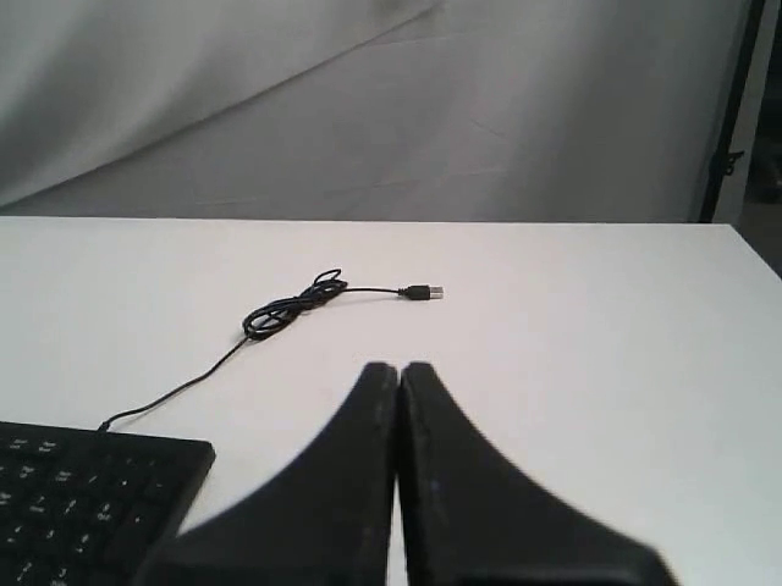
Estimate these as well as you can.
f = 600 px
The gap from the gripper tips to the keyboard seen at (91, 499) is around twenty-eight centimetres.
